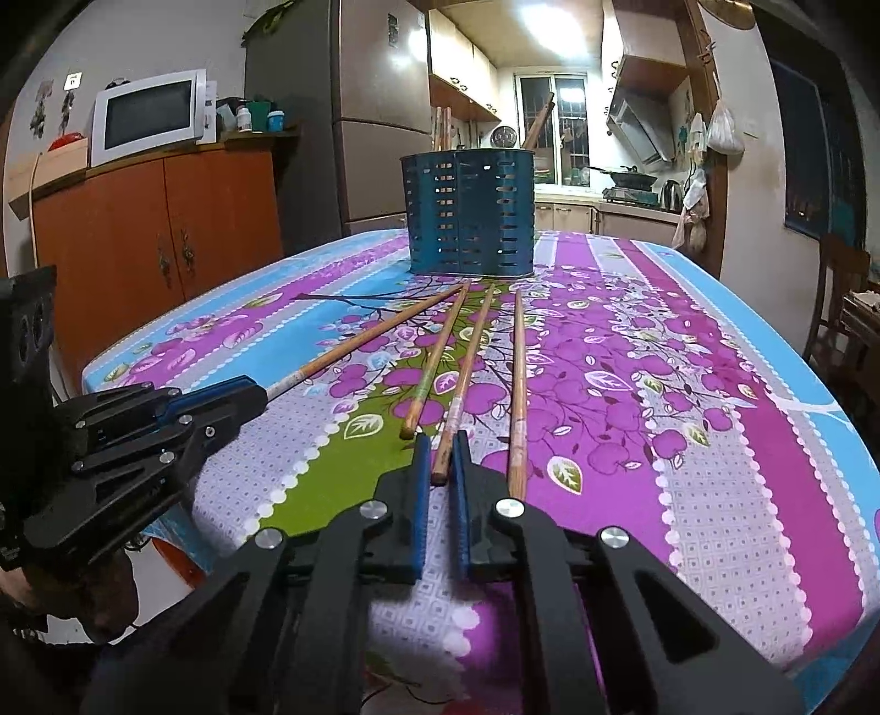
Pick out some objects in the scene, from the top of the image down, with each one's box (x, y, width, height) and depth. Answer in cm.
1. range hood: [608, 91, 67, 77], 146.0 cm
2. blue metal basket: [401, 149, 134, 129], 32.4 cm
3. black frying pan: [588, 166, 69, 25], 171.1 cm
4. gas stove: [602, 187, 57, 22], 169.2 cm
5. brown wooden cabinet: [553, 204, 40, 29], 273.4 cm
6. brown wooden cabinet: [535, 204, 19, 26], 284.7 cm
7. brown wooden cabinet: [594, 211, 82, 36], 142.7 cm

